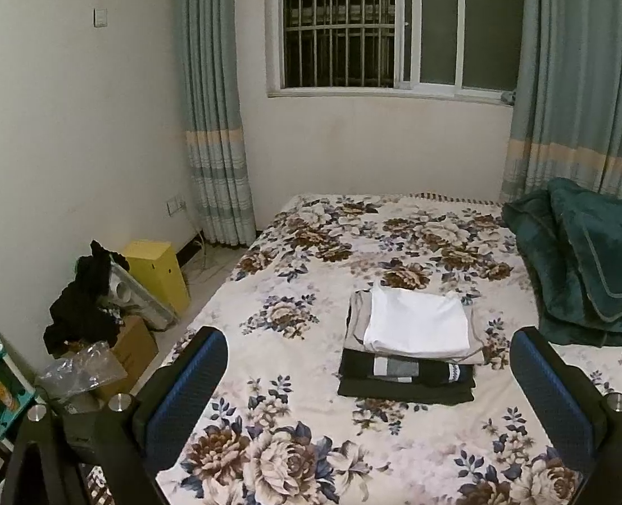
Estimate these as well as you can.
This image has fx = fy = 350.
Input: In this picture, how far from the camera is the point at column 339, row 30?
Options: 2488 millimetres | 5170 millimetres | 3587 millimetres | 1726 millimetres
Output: 1726 millimetres
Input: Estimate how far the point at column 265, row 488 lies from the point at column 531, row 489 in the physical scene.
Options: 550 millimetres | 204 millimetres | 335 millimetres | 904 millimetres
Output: 550 millimetres
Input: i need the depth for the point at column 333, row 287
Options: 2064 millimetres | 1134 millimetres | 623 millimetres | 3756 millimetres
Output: 1134 millimetres
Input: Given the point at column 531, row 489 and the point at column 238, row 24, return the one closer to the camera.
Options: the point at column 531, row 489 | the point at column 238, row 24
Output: the point at column 531, row 489
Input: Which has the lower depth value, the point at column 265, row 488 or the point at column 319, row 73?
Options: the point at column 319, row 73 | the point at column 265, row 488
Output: the point at column 265, row 488
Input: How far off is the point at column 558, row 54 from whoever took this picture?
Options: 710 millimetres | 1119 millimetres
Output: 1119 millimetres
